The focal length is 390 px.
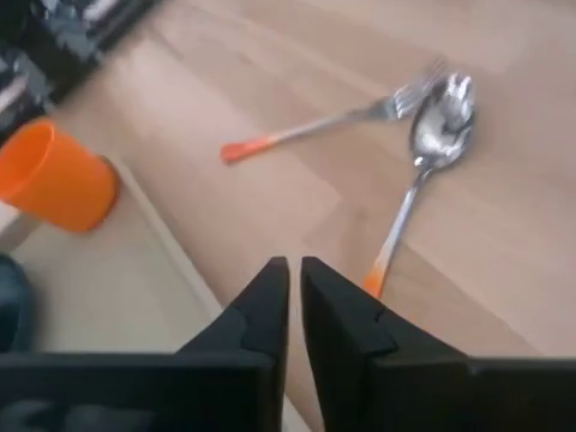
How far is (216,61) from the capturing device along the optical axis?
45.1 cm

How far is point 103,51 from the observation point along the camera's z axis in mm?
575

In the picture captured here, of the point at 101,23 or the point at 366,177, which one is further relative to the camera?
the point at 101,23

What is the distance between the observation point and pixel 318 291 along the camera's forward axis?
0.294 ft

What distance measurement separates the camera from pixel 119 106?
0.496 m

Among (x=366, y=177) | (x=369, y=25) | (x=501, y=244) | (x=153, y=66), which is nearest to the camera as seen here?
(x=501, y=244)

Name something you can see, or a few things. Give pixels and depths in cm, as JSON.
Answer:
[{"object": "fork", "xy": [337, 123], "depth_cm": 33.6}, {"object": "spoon", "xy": [424, 168], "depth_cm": 28.0}]

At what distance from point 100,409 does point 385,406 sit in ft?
0.133

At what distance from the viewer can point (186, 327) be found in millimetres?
293

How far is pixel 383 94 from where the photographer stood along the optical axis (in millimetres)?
332

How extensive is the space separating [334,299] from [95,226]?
371mm

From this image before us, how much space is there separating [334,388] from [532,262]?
199mm

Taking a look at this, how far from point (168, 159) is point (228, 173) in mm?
86

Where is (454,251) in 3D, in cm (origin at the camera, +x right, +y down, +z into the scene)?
(10.3, 2.2, 25.2)

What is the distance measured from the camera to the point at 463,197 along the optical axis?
0.870 feet

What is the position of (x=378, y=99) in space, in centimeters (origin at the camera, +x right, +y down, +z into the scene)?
(7.5, -9.8, 33.1)

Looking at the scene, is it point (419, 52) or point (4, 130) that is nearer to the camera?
point (419, 52)

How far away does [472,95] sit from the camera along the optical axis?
0.955 ft
